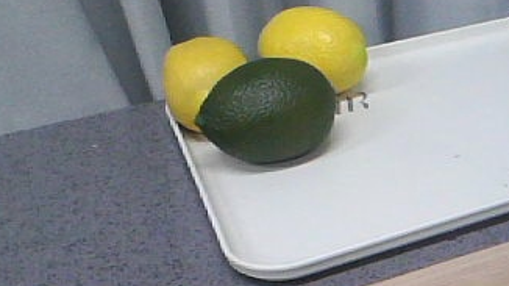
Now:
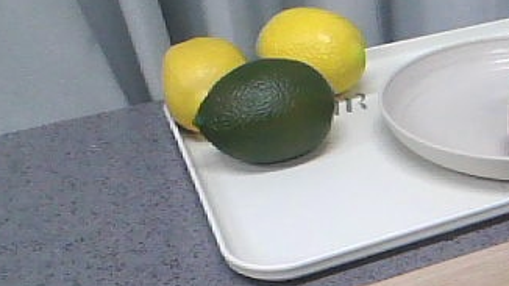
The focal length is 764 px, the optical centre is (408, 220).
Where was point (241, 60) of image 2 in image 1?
[242, 59]
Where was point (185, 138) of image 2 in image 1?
[186, 137]
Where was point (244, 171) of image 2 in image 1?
[245, 170]
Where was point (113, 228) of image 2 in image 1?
[114, 229]
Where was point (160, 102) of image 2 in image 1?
[161, 101]
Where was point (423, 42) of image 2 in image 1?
[424, 41]
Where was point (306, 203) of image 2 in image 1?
[308, 203]
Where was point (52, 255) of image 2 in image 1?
[54, 255]
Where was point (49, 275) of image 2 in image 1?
[51, 276]
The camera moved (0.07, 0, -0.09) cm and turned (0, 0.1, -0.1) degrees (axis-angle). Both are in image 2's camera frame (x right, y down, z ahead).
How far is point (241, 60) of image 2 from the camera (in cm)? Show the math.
In image 1: (242, 59)
Lens distortion: small
Corrected for the turn = (242, 59) rotated by (0, -0.1, 0.1) degrees = (241, 59)
Parallax in y = 59 - 60 = -1 px, too small to triangulate
Depth ≈ 52.7 cm
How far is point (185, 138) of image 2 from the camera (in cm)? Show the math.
In image 1: (186, 137)
Lens distortion: small
Corrected for the turn = (186, 137) rotated by (0, -0.1, 0.1) degrees = (185, 137)
Parallax in y = 137 - 138 = -1 px, too small to triangulate
Depth ≈ 53.9 cm
